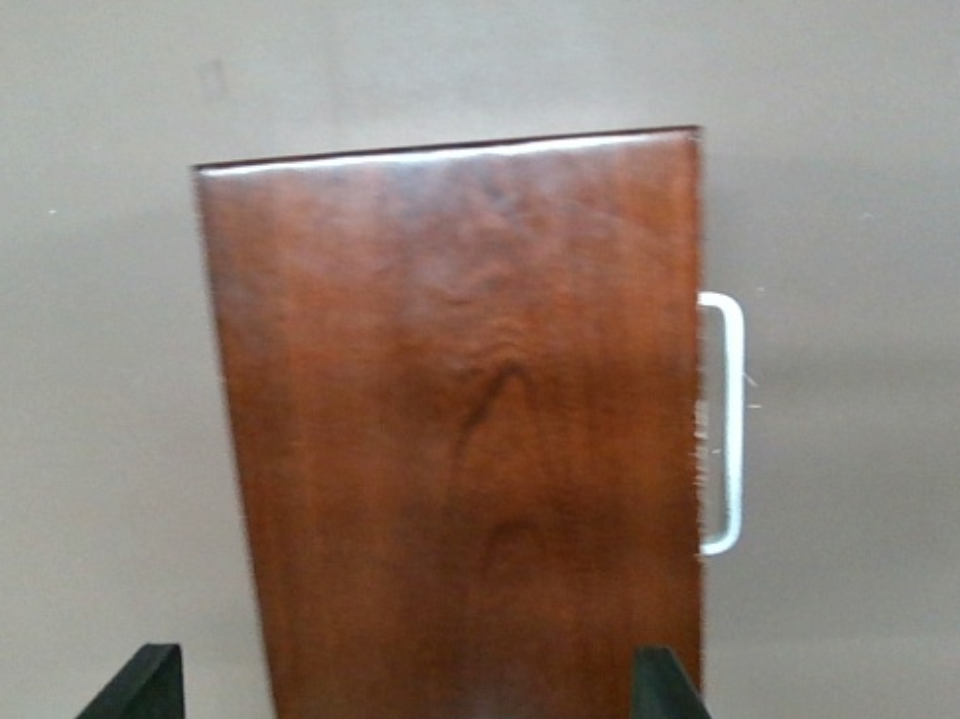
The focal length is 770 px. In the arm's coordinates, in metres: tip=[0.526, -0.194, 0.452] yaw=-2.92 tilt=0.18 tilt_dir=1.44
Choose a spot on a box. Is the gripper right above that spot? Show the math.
Box: pixel (474, 430)
Going straight down, the gripper lands at: (465, 375)
Gap right in the picture ≈ 0.003 m
Gap up in the picture ≈ -0.030 m
Picture right, in the arm's axes = (cos(yaw), sin(yaw)) = (cos(-2.92), sin(-2.92)) = (-0.976, -0.220)
Picture up, in the arm's axes = (-sin(yaw), cos(yaw)) = (0.220, -0.976)
Move = gap right × picture right + gap up × picture up = 0.003 × (-0.976, -0.220) + (-0.030) × (0.220, -0.976) = (-0.010, 0.029) m
Goal = tip + move = (0.526, -0.194) + (-0.010, 0.029) = (0.516, -0.165) m
Length of the move = √((-0.010)² + 0.029²) = 0.031 m
Lined up (within 0.02 m)? 0.031 ≥ 0.02, so no
